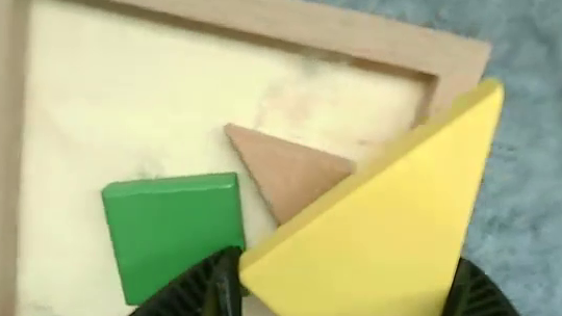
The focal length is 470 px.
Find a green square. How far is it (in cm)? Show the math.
Location: (168, 221)
Edges: (114, 245), (241, 220)
Apparent span = √((241 − 114)² + (245 − 220)²) = 129 px
Physical span ≈ 3.5 cm
Depth = focal length × physical span / apparent span = 470 × 3.5 / 129 = 12.8 cm
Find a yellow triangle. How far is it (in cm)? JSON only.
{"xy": [355, 272], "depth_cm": 10.6}
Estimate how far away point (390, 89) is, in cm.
12.0
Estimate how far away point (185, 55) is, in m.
0.12
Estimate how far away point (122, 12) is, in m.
0.12
